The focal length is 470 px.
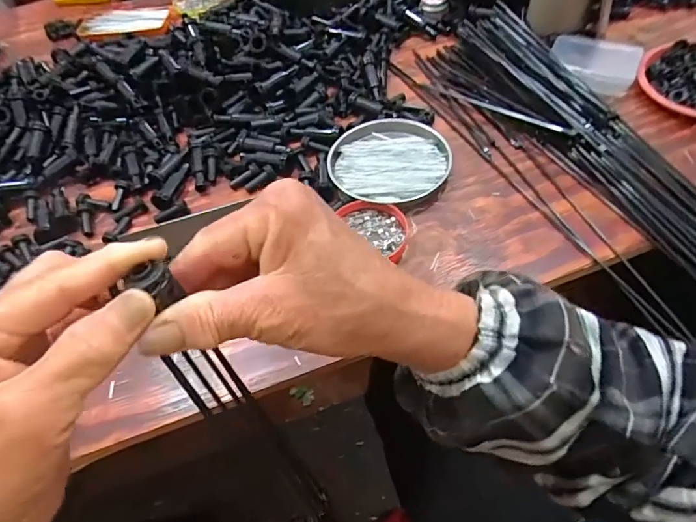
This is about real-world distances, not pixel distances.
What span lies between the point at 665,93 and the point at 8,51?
1.000m

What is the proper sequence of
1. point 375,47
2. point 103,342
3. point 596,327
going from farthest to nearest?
point 375,47, point 596,327, point 103,342

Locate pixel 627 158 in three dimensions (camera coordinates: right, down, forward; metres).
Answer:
(0.284, -0.104, 0.477)

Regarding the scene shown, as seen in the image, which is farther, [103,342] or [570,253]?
[570,253]

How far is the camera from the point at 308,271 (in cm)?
19.4

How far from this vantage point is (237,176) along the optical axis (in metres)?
0.545

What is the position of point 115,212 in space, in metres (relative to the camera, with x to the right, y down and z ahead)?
(-0.264, -0.055, 0.532)

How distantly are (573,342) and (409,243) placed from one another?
0.271 m

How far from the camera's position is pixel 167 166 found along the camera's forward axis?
0.555 metres

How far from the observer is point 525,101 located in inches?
21.49

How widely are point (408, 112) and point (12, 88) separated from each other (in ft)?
1.873

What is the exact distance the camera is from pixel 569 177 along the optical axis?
500 mm

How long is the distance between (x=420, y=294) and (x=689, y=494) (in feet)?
0.511

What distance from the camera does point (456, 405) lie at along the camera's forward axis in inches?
8.83

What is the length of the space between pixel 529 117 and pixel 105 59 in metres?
0.552

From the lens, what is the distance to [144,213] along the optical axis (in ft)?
1.744

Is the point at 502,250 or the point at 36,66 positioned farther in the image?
the point at 36,66

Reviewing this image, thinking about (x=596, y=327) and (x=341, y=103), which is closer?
(x=596, y=327)

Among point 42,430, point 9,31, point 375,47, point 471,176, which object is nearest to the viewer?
point 42,430

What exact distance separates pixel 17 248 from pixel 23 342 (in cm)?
39.8

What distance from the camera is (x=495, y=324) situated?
0.717ft

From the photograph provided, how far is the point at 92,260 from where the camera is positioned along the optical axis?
0.195 m

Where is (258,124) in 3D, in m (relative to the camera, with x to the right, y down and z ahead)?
(-0.110, -0.169, 0.579)
